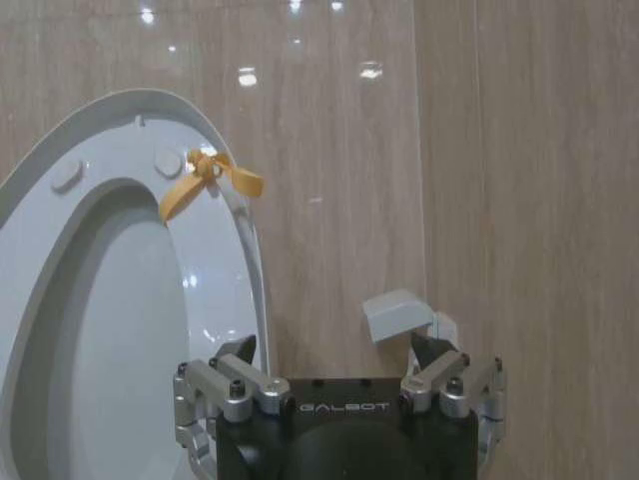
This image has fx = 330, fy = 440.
what is distance of the spot at (225,121) to the camera
Measure in centimeters. Digits only.
70.8
what is distance of the spot at (74,195) to the camera
Measure in centimeters. Digits only.
40.3
what is distance of the spot at (415,57) to the camera
Measure in centimeters. Digits only.
72.1
what is distance of the spot at (444,236) to the camera
Measure in centimeters. Digits only.
61.8
what is distance of the spot at (424,49) to the camera
Measure in centimeters. Digits only.
66.9
what is distance of the spot at (474,284) to the camera
Measure in centimeters. Digits only.
50.7
